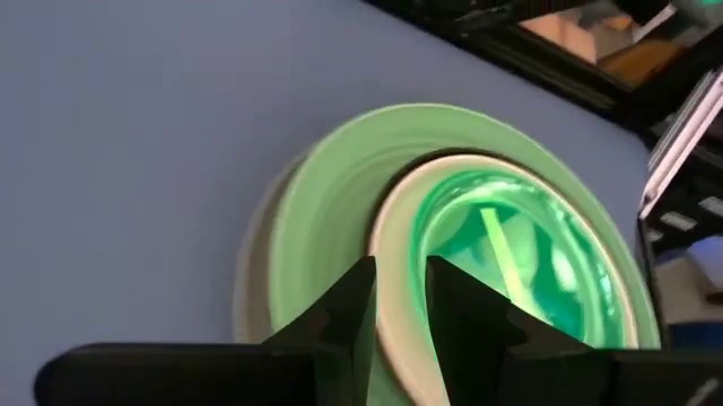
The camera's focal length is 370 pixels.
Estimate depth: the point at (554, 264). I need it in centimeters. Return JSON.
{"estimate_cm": 24.7}
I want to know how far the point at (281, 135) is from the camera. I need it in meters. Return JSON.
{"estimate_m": 0.251}
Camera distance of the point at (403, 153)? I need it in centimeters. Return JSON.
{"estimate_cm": 24.3}
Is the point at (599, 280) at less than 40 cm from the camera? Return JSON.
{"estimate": true}
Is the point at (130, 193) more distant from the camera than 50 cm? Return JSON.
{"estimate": false}
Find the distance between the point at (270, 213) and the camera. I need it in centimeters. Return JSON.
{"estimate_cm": 20.8}
